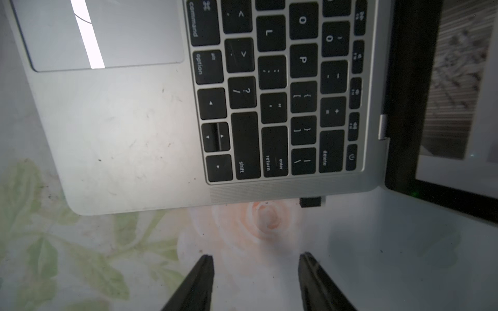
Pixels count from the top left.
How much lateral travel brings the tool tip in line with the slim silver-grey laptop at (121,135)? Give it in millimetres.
83mm left
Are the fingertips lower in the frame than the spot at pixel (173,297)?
no
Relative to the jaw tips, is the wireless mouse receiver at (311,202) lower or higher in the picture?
higher
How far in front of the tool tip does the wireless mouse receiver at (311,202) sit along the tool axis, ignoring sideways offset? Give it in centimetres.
4.1cm
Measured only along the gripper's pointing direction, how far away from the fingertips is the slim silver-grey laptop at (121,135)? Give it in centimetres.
4.2cm
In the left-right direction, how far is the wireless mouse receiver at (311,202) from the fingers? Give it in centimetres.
4.3cm right
